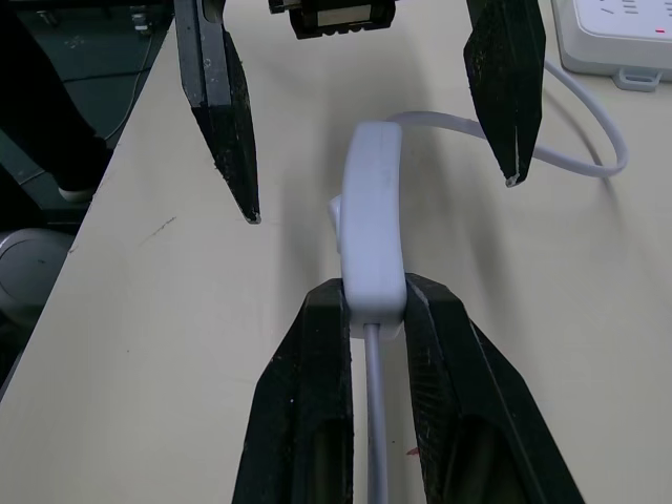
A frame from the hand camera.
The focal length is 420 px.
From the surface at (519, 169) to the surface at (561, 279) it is 10.4 centimetres.
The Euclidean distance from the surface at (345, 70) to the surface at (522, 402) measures 24.7 centimetres.
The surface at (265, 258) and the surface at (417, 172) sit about 9.4 centimetres from each other.
